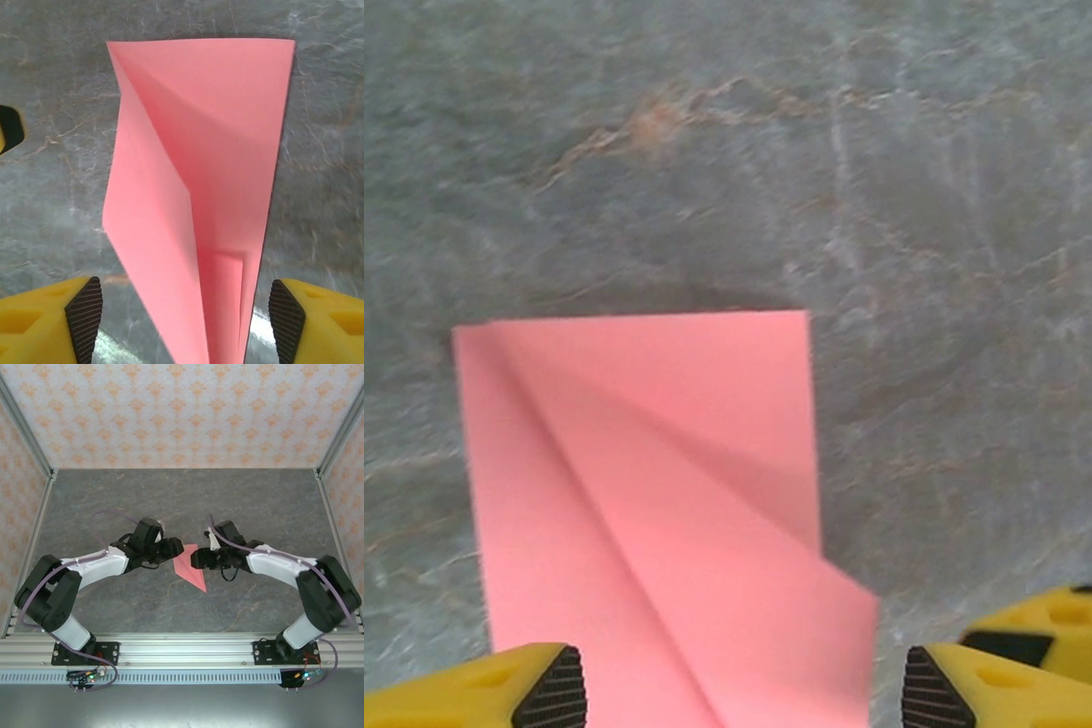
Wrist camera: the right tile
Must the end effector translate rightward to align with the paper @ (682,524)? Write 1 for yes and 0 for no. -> 0
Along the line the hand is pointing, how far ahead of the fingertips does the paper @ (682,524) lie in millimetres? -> about 70 mm
